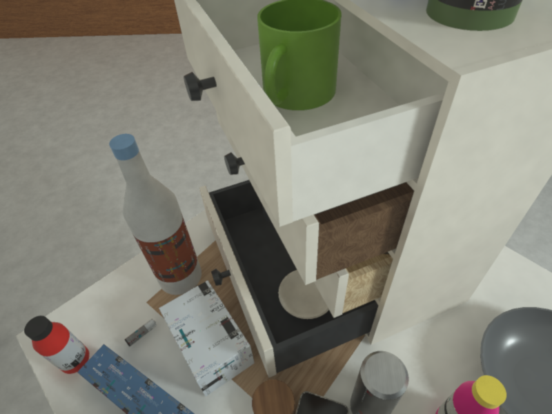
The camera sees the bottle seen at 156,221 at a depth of 52.4 cm.
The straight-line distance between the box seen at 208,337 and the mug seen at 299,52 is 38.8 cm.
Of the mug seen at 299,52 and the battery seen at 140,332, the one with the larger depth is the battery.
